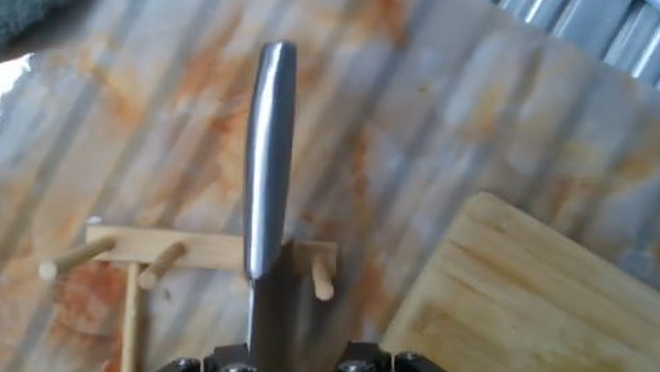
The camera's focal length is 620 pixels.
How far is pixel (61, 87) away from pixel (316, 33) (m)?
0.165

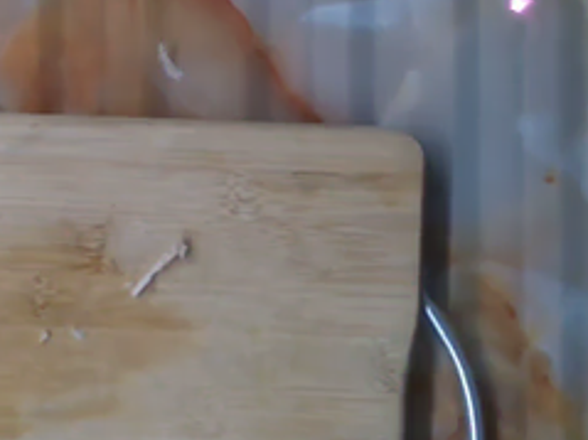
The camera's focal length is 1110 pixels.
How far is pixel (321, 222) away from pixel (549, 320) (m)?
0.099

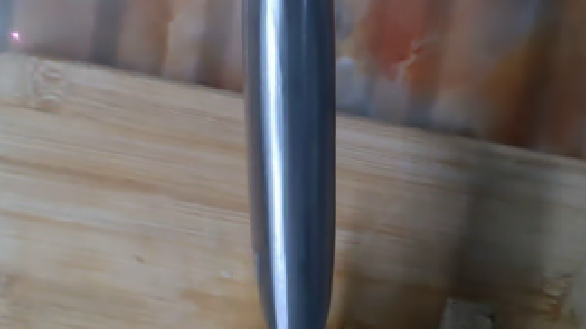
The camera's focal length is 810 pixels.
How far is pixel (176, 73) away from pixel (387, 132) (m)?
0.082

